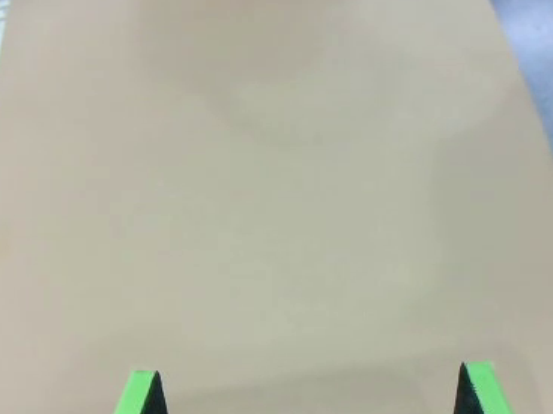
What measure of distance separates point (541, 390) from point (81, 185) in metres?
0.474

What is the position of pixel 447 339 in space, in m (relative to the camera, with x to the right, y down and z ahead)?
(0.145, 0.113, 0.442)

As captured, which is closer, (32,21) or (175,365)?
(175,365)

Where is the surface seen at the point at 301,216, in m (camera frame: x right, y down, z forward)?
(0.022, 0.009, 0.496)

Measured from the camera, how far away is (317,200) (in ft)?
1.642

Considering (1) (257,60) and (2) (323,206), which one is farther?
(1) (257,60)

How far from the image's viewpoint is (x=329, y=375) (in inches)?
17.28

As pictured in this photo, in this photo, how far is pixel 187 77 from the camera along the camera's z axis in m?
0.568

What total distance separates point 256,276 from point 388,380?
145mm

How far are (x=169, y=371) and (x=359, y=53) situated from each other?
371mm

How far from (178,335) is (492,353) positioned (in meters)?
0.272

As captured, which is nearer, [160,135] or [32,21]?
[160,135]

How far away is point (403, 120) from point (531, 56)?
1370 mm

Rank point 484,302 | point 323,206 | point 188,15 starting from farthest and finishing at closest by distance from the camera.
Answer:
point 188,15
point 323,206
point 484,302

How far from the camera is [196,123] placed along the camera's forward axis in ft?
1.784

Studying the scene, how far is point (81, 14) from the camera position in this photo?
62.3 centimetres

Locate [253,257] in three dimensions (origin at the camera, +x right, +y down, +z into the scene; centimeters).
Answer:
(-2.1, 4.5, 48.5)

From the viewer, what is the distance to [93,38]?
0.605 m

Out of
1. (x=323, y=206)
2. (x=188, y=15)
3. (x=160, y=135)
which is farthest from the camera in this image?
(x=188, y=15)

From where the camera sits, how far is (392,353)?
44.1 cm

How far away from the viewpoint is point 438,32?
56.6 cm

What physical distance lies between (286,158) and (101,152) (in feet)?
0.624

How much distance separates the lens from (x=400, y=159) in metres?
0.510
